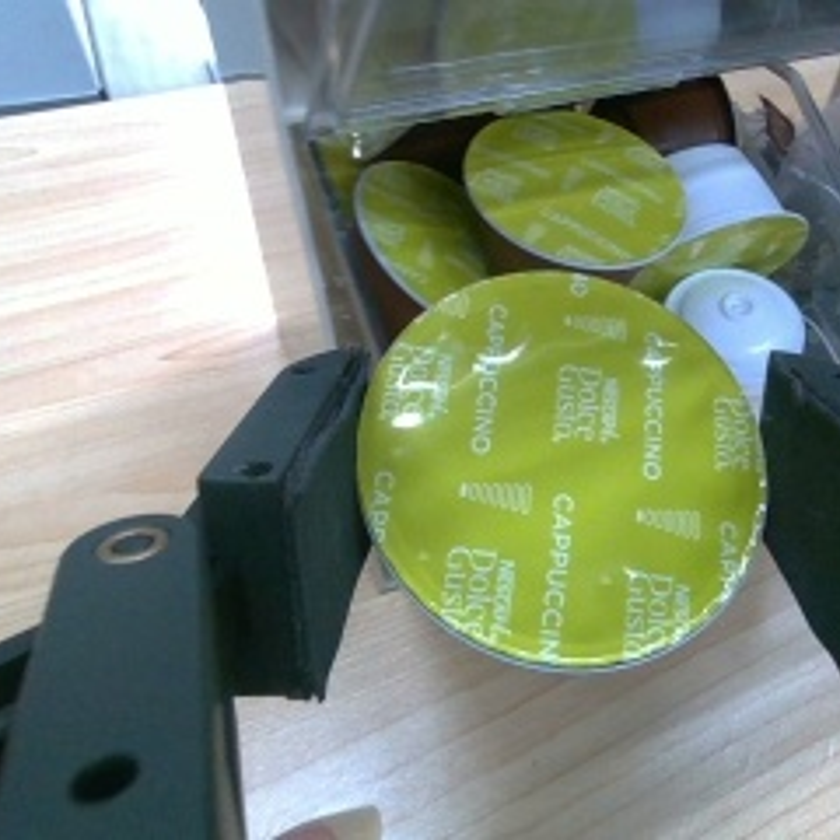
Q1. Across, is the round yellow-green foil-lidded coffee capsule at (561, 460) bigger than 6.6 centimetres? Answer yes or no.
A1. no

